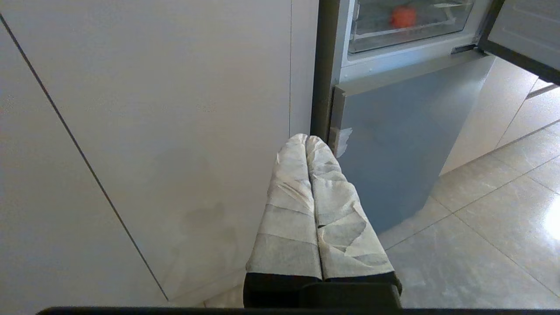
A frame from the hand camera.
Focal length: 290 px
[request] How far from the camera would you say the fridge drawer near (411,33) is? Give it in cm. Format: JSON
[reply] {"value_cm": 81.4}
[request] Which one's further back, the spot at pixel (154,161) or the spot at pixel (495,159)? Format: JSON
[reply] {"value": "spot at pixel (495,159)"}
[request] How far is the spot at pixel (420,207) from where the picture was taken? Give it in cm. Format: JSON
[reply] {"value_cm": 132.3}
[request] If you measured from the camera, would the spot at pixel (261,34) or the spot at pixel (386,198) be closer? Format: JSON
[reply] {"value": "spot at pixel (261,34)"}
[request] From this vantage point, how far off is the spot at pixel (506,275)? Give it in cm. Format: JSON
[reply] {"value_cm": 112.5}
